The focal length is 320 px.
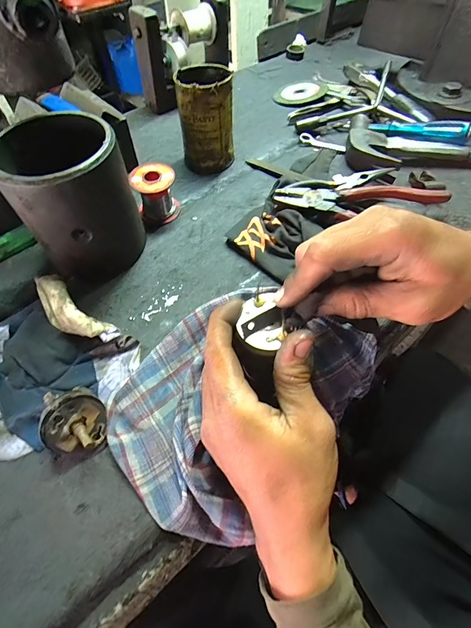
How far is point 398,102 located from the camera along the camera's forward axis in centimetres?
51.2

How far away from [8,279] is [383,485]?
55.9 cm

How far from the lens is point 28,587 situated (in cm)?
22.1

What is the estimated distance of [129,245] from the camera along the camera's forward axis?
34.1 centimetres

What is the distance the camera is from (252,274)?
0.357 m

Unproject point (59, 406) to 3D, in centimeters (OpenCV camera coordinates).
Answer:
(-13.4, 6.9, 24.0)

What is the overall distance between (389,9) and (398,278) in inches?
24.95

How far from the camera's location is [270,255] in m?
0.360

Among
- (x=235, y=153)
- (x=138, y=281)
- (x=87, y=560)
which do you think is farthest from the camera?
(x=235, y=153)

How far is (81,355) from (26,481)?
10.7 centimetres

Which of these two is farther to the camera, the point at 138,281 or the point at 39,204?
the point at 138,281

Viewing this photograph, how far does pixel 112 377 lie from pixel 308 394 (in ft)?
0.597

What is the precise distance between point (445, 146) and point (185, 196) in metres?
0.365

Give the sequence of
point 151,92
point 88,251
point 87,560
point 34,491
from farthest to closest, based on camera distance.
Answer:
point 151,92, point 88,251, point 34,491, point 87,560

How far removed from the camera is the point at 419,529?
0.408 meters

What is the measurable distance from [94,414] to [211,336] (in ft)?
0.416

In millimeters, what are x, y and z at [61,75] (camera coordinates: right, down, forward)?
(-167, -229, 285)

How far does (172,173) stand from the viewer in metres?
0.365

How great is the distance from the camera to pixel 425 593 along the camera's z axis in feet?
1.176

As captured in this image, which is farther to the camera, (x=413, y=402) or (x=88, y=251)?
(x=413, y=402)

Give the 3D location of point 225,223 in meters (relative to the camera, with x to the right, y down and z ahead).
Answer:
(-0.013, -0.117, 0.398)

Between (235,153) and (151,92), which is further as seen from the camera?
(151,92)

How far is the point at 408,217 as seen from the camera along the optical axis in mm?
181
